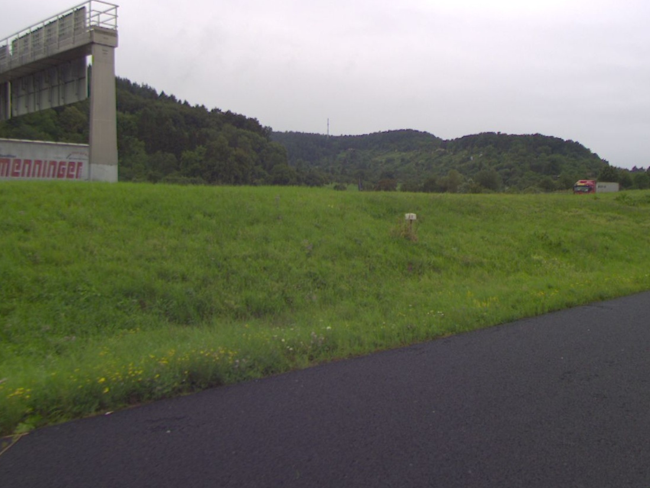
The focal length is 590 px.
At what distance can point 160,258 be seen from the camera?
989 cm

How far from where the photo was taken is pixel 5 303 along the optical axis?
743cm

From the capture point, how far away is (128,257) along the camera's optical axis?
9629mm

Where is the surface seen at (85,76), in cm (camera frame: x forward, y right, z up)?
(2516, -1062, 714)

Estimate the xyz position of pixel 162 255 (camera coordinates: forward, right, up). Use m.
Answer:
(10.12, -2.83, -0.20)

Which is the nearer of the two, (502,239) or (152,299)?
(152,299)

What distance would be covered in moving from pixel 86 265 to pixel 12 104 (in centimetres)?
2727

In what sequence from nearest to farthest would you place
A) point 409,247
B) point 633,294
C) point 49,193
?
1. point 633,294
2. point 49,193
3. point 409,247

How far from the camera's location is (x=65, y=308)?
7671 millimetres

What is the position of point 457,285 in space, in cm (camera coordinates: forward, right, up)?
(1185, 262, -79)

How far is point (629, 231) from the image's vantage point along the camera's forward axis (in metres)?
23.5

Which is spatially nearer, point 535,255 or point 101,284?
point 101,284

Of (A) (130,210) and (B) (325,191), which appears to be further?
(B) (325,191)

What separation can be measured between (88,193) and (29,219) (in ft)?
8.80

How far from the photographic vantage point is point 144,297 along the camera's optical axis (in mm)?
8583

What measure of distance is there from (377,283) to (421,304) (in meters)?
1.46

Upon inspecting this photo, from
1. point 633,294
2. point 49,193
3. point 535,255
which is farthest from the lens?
point 535,255

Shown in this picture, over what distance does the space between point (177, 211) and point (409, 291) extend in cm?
577

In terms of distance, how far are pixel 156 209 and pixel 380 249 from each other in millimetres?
5106

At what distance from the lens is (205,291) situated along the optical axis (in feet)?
30.3

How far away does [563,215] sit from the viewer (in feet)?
81.8

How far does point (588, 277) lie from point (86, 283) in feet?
34.1

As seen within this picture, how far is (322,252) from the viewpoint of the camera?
12.1 metres
